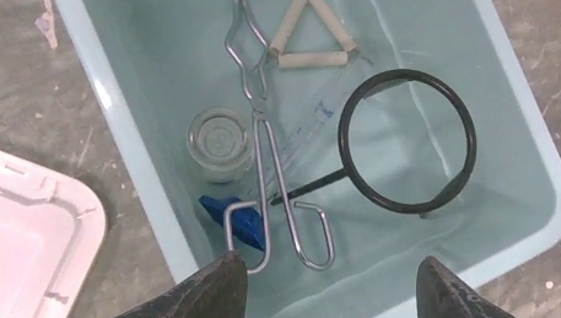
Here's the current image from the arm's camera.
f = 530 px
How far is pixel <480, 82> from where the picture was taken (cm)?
31.0

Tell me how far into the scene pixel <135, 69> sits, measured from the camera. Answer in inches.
15.8

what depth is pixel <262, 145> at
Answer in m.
0.401

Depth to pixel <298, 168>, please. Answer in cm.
40.5

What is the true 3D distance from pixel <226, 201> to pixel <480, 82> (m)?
0.178

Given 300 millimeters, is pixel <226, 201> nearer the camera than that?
No

